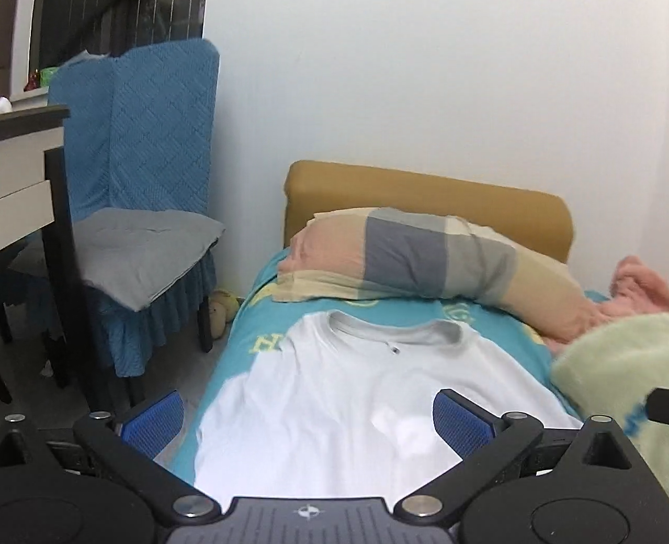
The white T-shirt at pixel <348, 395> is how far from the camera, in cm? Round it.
46 cm.

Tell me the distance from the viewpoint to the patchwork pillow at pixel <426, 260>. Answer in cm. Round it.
73 cm.

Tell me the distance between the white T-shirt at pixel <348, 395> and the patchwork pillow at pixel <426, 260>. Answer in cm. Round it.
35 cm.

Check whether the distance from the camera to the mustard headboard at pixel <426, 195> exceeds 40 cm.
Yes.

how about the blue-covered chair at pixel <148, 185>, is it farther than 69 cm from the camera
Yes.

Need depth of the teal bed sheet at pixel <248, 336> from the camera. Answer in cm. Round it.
60 cm.

